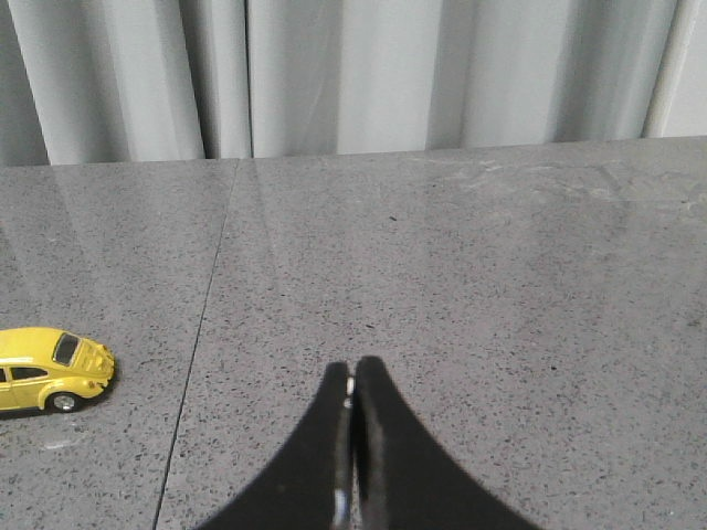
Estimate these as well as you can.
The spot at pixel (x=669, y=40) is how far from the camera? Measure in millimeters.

692 millimeters

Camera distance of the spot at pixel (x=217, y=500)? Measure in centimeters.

27.8 centimeters

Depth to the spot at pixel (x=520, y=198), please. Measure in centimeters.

58.2 centimeters

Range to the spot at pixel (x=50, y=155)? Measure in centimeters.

68.3 centimeters

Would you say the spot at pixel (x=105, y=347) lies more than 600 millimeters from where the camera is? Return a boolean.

false

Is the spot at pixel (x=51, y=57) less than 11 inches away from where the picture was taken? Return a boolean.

false

